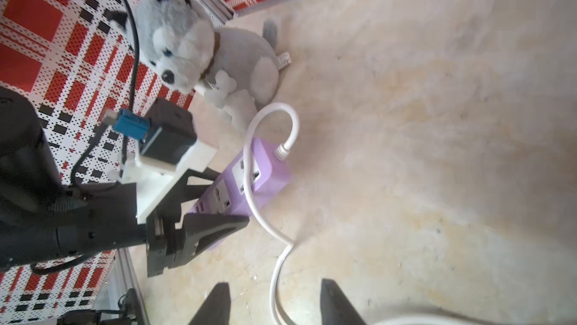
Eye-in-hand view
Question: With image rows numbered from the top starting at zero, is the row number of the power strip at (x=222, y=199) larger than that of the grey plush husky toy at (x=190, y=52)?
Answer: yes

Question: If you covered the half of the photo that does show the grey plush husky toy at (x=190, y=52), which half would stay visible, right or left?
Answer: right

